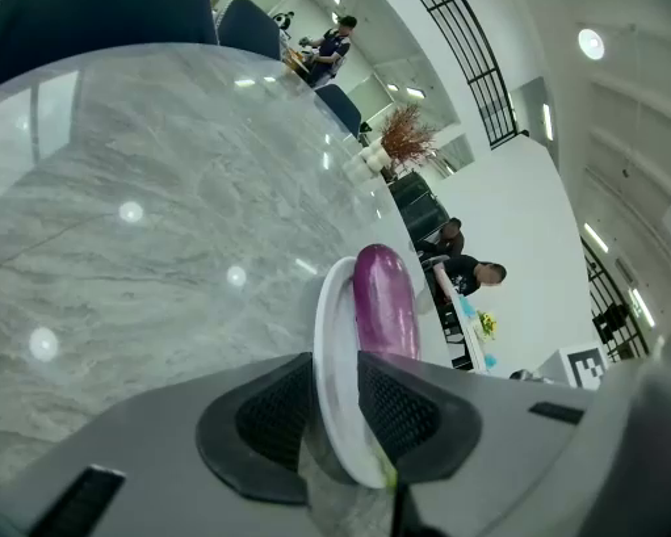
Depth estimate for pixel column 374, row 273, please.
15.2 centimetres

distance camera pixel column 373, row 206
42.5 centimetres

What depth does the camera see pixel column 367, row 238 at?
29.2 centimetres

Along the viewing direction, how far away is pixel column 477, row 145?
321.6 centimetres

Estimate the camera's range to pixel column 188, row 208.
9.3 centimetres

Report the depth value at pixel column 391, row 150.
60.8 centimetres

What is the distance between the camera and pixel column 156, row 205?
7.8 centimetres

